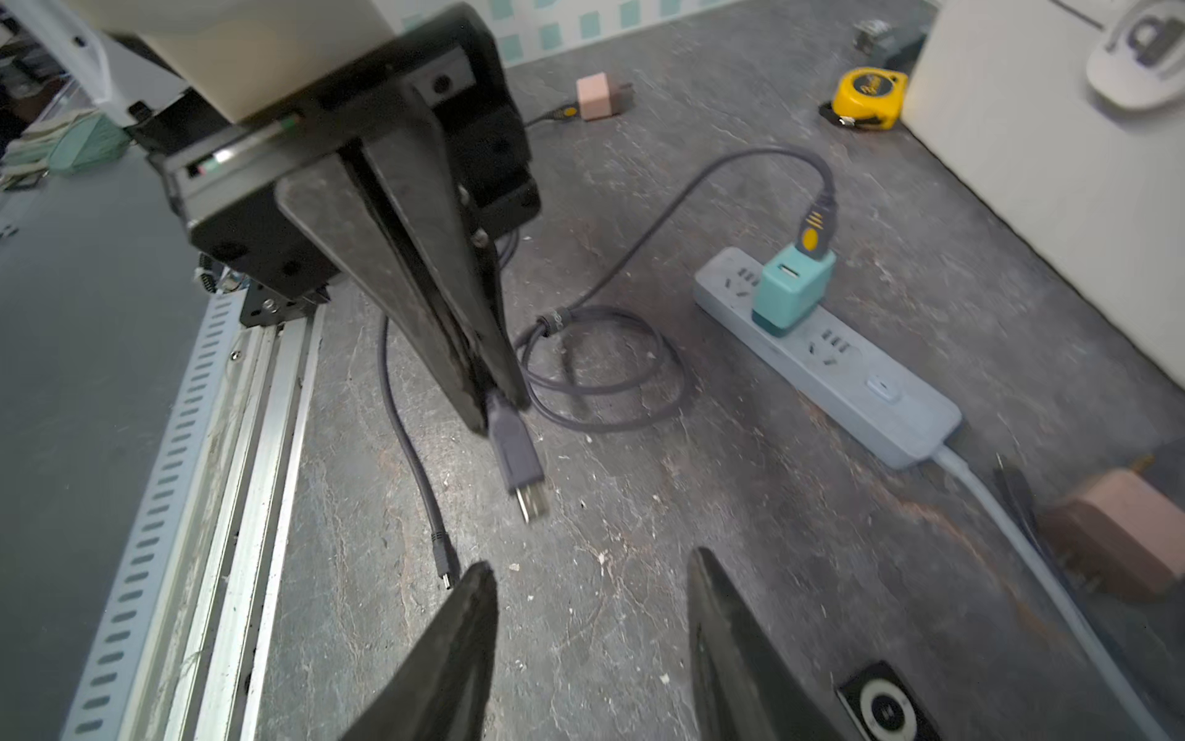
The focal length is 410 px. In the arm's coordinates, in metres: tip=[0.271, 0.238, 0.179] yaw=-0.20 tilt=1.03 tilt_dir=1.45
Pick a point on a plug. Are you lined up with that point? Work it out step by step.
Plug: pixel (518, 449)
Going straight down, the gripper lands at: (619, 621)
Offset right in the image ≈ -0.016 m
Offset up in the image ≈ 0.029 m
Image right, in the arm's axes = (cos(yaw), sin(yaw)) = (cos(-0.20), sin(-0.20)) = (0.980, -0.199)
Image up, in the arm's axes = (-sin(yaw), cos(yaw)) = (0.199, 0.980)
Move = offset right × image right + offset up × image up = -0.016 × (0.980, -0.199) + 0.029 × (0.199, 0.980) = (-0.010, 0.032) m
New position = tip + move = (0.271, 0.238) + (-0.010, 0.032) = (0.261, 0.270) m
Length of the move = √((-0.010)² + 0.032²) = 0.034 m
Lined up (within 0.02 m)? 0.034 ≥ 0.02, so no
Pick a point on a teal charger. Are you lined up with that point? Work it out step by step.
Teal charger: pixel (791, 288)
Going straight down, the gripper lands at: (619, 621)
Offset right in the image ≈ 0.107 m
Offset up in the image ≈ 0.154 m
Image right, in the arm's axes = (cos(yaw), sin(yaw)) = (cos(-0.20), sin(-0.20)) = (0.980, -0.199)
Image up, in the arm's axes = (-sin(yaw), cos(yaw)) = (0.199, 0.980)
Move = offset right × image right + offset up × image up = 0.107 × (0.980, -0.199) + 0.154 × (0.199, 0.980) = (0.136, 0.130) m
New position = tip + move = (0.271, 0.238) + (0.136, 0.130) = (0.407, 0.368) m
Length of the move = √(0.136² + 0.130²) = 0.188 m
Lined up (within 0.02 m)? 0.188 ≥ 0.02, so no
